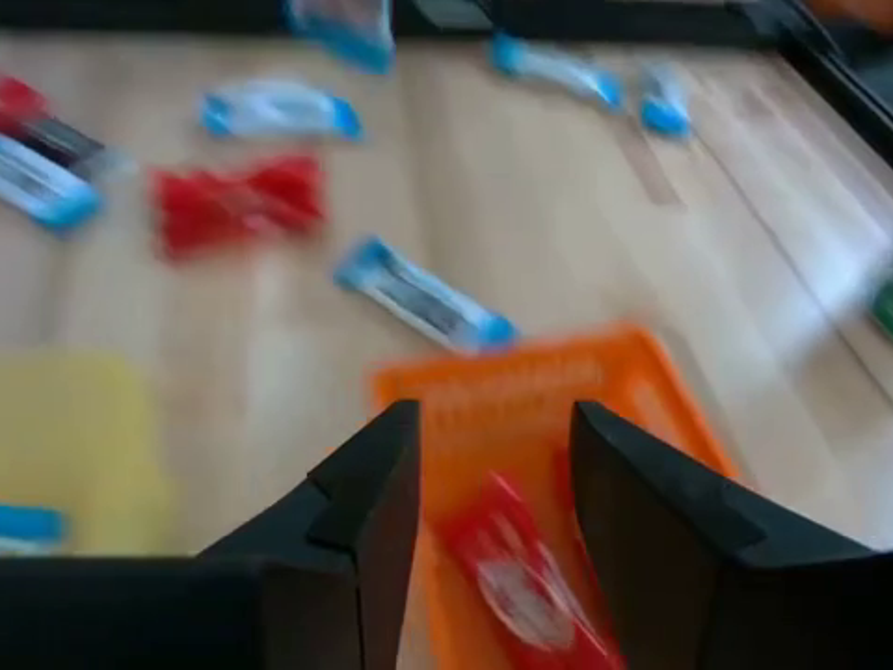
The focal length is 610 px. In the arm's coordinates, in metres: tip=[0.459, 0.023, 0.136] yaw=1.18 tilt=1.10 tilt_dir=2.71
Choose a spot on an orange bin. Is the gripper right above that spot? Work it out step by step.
Orange bin: at (642, 402)
Going straight down, the gripper lands at: (453, 647)
Gap right in the picture ≈ 0.070 m
Gap up in the picture ≈ 0.081 m
Picture right, in the arm's axes = (cos(yaw), sin(yaw)) = (cos(1.18), sin(1.18)) = (0.381, 0.925)
Picture up, in the arm's axes = (-sin(yaw), cos(yaw)) = (-0.925, 0.381)
Move = gap right × picture right + gap up × picture up = 0.070 × (0.381, 0.925) + 0.081 × (-0.925, 0.381) = (-0.048, 0.096) m
New position = tip + move = (0.459, 0.023) + (-0.048, 0.096) = (0.411, 0.119) m
Length of the move = √((-0.048)² + 0.096²) = 0.107 m
Lined up (within 0.02 m)? 0.107 ≥ 0.02, so no
